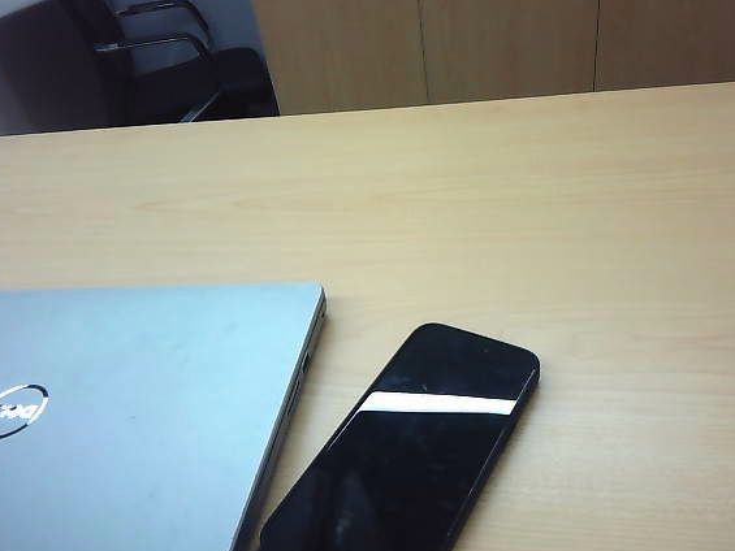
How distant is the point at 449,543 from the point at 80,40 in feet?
8.042

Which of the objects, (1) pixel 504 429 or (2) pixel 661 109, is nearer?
(1) pixel 504 429

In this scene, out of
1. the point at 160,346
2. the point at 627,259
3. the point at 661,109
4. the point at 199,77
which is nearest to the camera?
the point at 160,346

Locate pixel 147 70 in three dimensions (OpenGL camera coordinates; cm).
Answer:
(-83.7, 78.3, -229.6)

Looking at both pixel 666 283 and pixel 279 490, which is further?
pixel 666 283

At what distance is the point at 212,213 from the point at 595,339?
362 mm

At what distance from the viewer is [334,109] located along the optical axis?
1.978 metres

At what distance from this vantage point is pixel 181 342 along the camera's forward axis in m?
0.378

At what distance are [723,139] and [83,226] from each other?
1.964ft

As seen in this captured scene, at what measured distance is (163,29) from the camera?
7.735ft

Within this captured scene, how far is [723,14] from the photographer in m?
1.609

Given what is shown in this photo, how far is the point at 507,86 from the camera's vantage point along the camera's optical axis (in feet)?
6.014

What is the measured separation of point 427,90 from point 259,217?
148.1 centimetres

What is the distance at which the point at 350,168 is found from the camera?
59.2cm

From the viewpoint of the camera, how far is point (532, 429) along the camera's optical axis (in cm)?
30.7

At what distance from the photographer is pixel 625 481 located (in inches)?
10.83

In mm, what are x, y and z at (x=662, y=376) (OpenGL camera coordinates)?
(162, -55, -320)

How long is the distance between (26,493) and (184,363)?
0.328 feet

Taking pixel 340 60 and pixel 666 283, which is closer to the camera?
pixel 666 283

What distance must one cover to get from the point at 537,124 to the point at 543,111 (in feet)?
0.120

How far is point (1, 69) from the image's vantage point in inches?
73.83

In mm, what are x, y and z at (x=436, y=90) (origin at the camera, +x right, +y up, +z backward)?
(221, 593, -1879)

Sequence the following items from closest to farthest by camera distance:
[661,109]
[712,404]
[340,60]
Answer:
1. [712,404]
2. [661,109]
3. [340,60]
